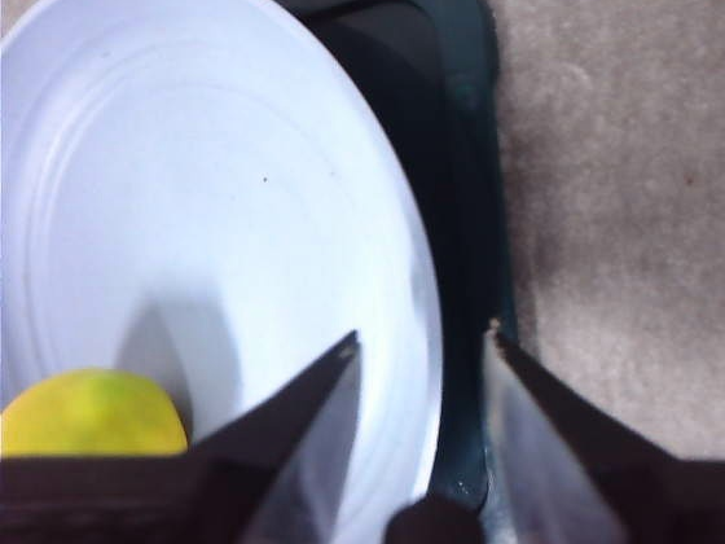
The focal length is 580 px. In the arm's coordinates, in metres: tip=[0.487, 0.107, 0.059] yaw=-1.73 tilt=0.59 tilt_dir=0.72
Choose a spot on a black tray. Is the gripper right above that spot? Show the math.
Black tray: pixel (401, 17)
Spot straight below the gripper: (440, 367)
Gap right in the image ≈ -0.021 m
Gap up in the image ≈ 0.085 m
Image right, in the arm's axes = (cos(yaw), sin(yaw)) = (cos(-1.73), sin(-1.73)) = (-0.159, -0.987)
Image up, in the arm's axes = (-sin(yaw), cos(yaw)) = (0.987, -0.159)
Move = gap right · image right + gap up · image up = -0.021 · (-0.159, -0.987) + 0.085 · (0.987, -0.159) = (0.087, 0.007) m
New position = tip + move = (0.487, 0.107) + (0.087, 0.007) = (0.574, 0.114) m
Length of the move = √(0.087² + 0.007²) = 0.087 m
Lined up (within 0.02 m)? 0.087 ≥ 0.02, so no
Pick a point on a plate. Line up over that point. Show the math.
Plate: pixel (211, 218)
Spot straight below the gripper: (440, 367)
Gap right in the image ≈ -0.086 m
Gap up in the image ≈ 0.032 m
Image right, in the arm's axes = (cos(yaw), sin(yaw)) = (cos(-1.73), sin(-1.73)) = (-0.159, -0.987)
Image up, in the arm's axes = (-sin(yaw), cos(yaw)) = (0.987, -0.159)
Move = gap right · image right + gap up · image up = -0.086 · (-0.159, -0.987) + 0.032 · (0.987, -0.159) = (0.045, 0.080) m
New position = tip + move = (0.487, 0.107) + (0.045, 0.080) = (0.532, 0.187) m
Length of the move = √(0.045² + 0.080²) = 0.092 m
Already lined up (within 0.02 m)? 0.092 ≥ 0.02, so no
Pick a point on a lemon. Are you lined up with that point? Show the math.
Lemon: pixel (87, 409)
Spot straight below the gripper: (440, 367)
Gap right in the image ≈ -0.093 m
Gap up in the image ≈ -0.019 m
Image right, in the arm's axes = (cos(yaw), sin(yaw)) = (cos(-1.73), sin(-1.73)) = (-0.159, -0.987)
Image up, in the arm's axes = (-sin(yaw), cos(yaw)) = (0.987, -0.159)
Move = gap right · image right + gap up · image up = -0.093 · (-0.159, -0.987) + (-0.019) · (0.987, -0.159) = (-0.004, 0.095) m
New position = tip + move = (0.487, 0.107) + (-0.004, 0.095) = (0.483, 0.202) m
Length of the move = √((-0.004)² + 0.095²) = 0.095 m
Lined up (within 0.02 m)? 0.095 ≥ 0.02, so no
